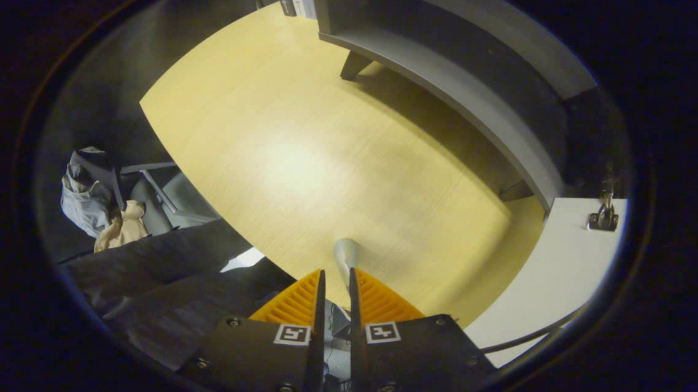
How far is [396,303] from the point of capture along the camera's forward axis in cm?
9.6

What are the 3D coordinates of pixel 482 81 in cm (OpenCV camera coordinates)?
(14.4, -13.8, 14.3)

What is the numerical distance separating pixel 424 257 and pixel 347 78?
1.021ft

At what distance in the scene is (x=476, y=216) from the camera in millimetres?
251

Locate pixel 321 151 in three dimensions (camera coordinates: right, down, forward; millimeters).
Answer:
(-35, -66, 252)

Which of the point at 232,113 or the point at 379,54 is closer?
the point at 379,54

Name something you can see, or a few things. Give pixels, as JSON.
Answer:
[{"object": "grey chair", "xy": [177, 203]}, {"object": "metal hinge", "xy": [606, 216]}]

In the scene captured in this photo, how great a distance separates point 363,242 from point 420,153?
6.04 inches

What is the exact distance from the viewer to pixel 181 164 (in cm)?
25.4

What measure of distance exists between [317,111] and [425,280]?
314mm

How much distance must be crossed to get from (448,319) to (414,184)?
20.6 cm

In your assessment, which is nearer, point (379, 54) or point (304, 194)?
point (379, 54)

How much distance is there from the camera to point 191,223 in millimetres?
1056

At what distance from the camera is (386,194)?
0.25 meters

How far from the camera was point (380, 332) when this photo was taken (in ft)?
0.21

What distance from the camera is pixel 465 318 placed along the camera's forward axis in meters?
0.17

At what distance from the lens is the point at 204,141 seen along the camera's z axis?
0.831ft
